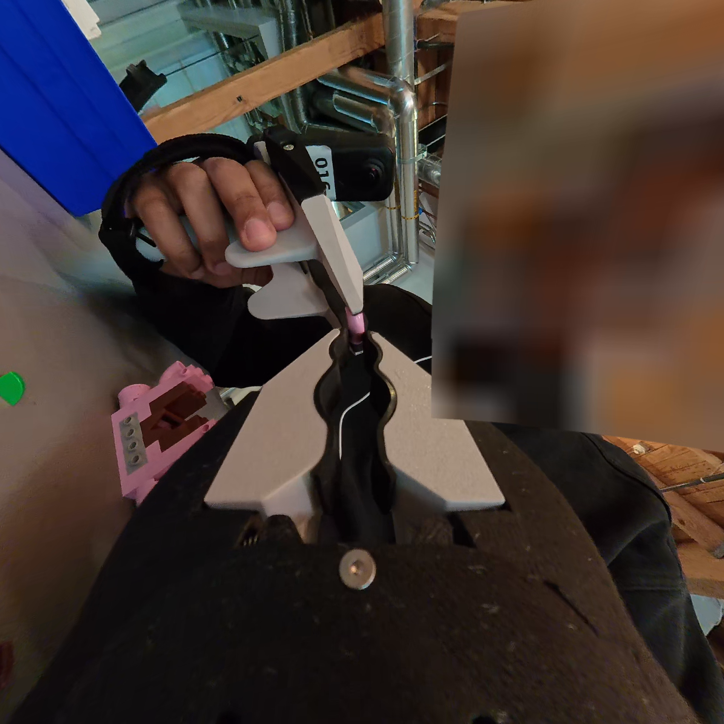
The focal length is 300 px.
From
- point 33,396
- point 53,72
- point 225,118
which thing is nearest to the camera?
point 33,396

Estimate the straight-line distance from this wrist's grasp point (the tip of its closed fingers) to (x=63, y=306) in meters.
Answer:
0.178

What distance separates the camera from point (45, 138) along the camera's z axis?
24.7 centimetres

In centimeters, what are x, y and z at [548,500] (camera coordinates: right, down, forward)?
(4.0, 3.0, 6.5)

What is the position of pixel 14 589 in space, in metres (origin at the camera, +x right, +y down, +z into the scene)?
(-0.088, 0.058, 0.077)

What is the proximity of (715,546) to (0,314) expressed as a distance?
5061mm

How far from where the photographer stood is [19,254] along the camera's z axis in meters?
0.171

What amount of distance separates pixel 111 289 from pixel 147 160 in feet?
0.473

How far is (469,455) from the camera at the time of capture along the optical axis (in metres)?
0.075

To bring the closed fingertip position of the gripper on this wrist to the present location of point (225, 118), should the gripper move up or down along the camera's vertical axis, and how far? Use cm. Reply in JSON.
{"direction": "up", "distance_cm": 177.9}

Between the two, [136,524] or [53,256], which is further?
[53,256]

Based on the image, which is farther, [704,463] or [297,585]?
[704,463]

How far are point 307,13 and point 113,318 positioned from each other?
4.490m

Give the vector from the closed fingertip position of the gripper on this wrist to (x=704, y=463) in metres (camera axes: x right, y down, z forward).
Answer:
(3.252, 0.979, 2.731)

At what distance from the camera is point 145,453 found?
5.38 inches

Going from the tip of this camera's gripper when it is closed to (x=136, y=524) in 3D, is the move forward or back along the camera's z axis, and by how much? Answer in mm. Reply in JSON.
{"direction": "back", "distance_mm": 93}

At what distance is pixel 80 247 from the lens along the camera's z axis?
0.846 ft

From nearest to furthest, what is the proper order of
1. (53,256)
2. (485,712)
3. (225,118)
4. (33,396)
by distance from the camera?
(485,712) < (33,396) < (53,256) < (225,118)

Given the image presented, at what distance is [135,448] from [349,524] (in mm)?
176

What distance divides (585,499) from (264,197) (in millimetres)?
341

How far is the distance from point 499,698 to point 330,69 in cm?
335.9

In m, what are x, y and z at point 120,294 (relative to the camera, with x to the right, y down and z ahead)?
(-0.215, -0.060, 0.270)

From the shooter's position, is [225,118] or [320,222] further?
[225,118]

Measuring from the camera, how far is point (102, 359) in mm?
179

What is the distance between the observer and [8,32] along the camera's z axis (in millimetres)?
207

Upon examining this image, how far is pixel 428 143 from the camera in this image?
2.817 meters

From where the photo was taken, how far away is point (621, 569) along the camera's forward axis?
0.240 meters
